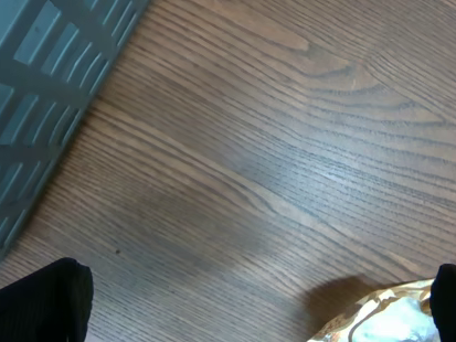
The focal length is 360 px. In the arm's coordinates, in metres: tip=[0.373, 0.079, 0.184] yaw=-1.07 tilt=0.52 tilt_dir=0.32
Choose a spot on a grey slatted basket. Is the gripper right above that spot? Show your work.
Grey slatted basket: pixel (20, 19)
Where the gripper would land: (232, 207)
Offset right in the image ≈ -0.086 m
Offset up in the image ≈ 0.085 m
Image right, in the arm's axes = (cos(yaw), sin(yaw)) = (cos(-1.07), sin(-1.07)) = (0.480, -0.877)
Image up, in the arm's axes = (-sin(yaw), cos(yaw)) = (0.877, 0.480)
Move = offset right · image right + offset up · image up = -0.086 · (0.480, -0.877) + 0.085 · (0.877, 0.480) = (0.033, 0.116) m
Goal = tip + move = (0.373, 0.079) + (0.033, 0.116) = (0.406, 0.195) m
Length of the move = √(0.033² + 0.116²) = 0.121 m
Lined up (within 0.02 m)? 0.121 ≥ 0.02, so no
